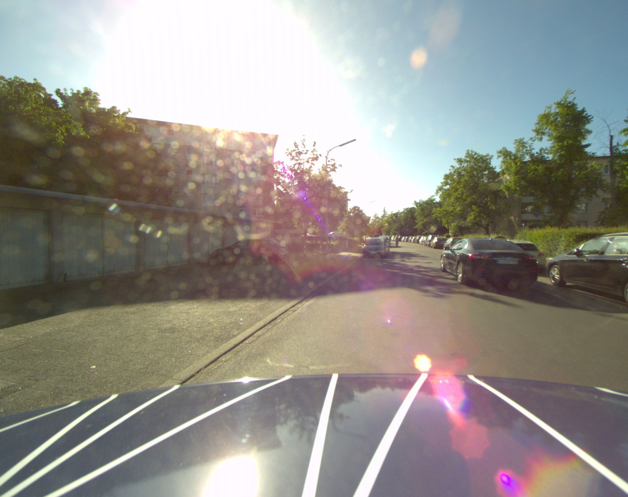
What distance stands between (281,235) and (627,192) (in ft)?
144

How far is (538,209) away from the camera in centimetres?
3210

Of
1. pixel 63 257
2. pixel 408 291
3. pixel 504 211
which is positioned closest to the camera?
pixel 408 291

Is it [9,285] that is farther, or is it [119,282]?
[119,282]

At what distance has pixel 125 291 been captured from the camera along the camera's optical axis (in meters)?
8.68

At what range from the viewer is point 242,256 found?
14.1 metres

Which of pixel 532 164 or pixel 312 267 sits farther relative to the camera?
pixel 532 164

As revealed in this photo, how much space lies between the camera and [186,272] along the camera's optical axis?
41.5 ft

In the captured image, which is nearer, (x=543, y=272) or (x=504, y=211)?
(x=543, y=272)

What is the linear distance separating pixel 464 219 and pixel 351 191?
83.9 feet

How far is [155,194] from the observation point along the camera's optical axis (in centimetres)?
2997

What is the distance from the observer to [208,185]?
122 feet

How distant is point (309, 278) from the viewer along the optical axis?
10.6m

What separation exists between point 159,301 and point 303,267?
755 cm

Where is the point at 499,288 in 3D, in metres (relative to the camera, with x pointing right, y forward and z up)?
(4.25, 5.68, -0.90)

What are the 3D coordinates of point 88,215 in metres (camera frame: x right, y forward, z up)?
(-7.73, 9.81, 1.14)

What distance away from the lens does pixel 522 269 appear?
5536 millimetres

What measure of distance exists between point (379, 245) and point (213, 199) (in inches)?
1050

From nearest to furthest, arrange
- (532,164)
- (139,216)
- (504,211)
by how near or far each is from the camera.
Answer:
(139,216), (532,164), (504,211)

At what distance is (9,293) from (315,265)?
10.6 metres

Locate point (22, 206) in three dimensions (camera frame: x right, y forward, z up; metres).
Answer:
(-8.21, 8.20, 1.21)

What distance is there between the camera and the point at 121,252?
36.2 ft

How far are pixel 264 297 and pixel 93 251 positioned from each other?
23.1 feet
